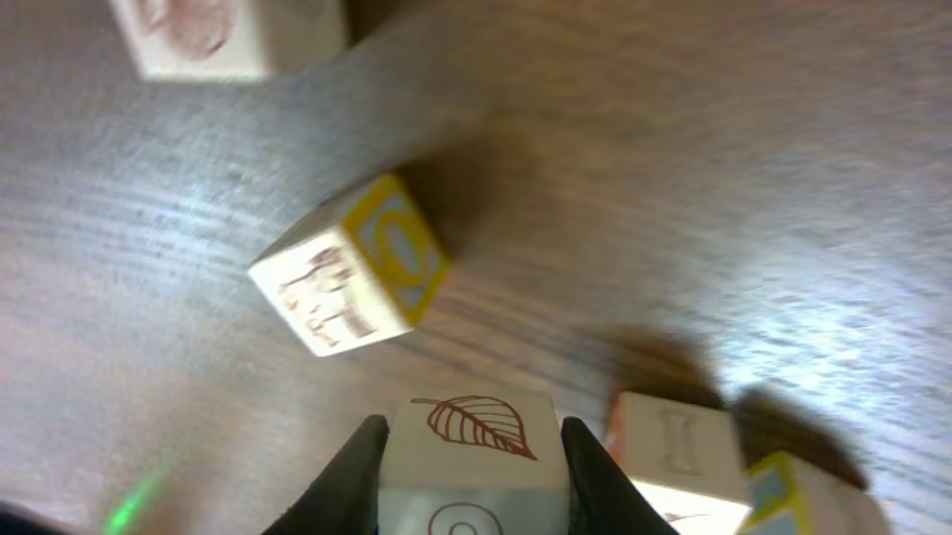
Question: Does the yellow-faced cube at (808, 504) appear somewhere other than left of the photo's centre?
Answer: Yes

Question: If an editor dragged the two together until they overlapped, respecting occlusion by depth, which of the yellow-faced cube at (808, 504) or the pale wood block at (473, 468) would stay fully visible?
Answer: The pale wood block

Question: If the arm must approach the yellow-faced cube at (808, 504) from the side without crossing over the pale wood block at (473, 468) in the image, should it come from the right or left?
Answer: Right

